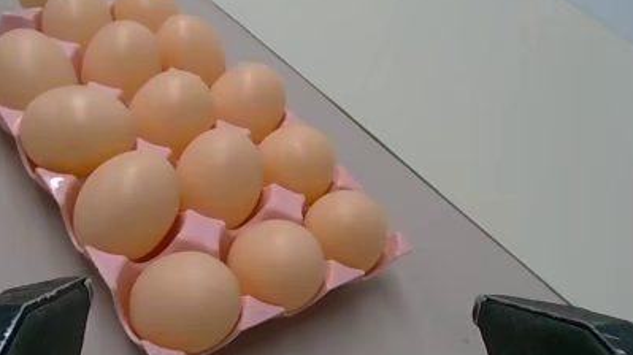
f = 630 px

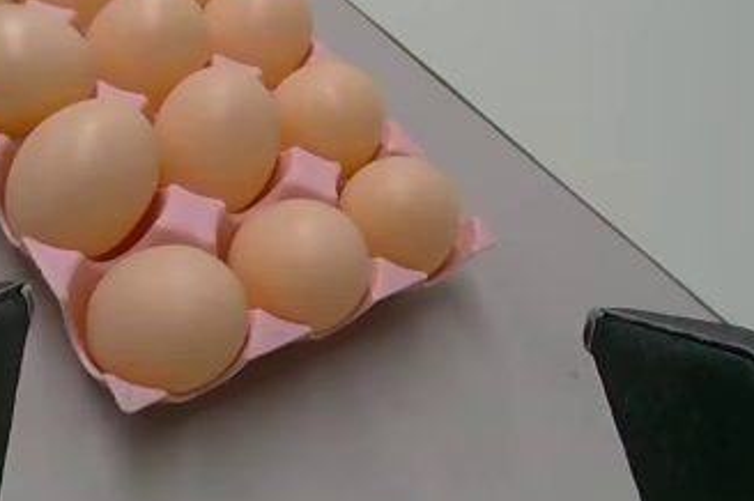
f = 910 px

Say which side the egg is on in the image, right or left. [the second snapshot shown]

left

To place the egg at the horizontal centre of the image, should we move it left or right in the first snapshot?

right

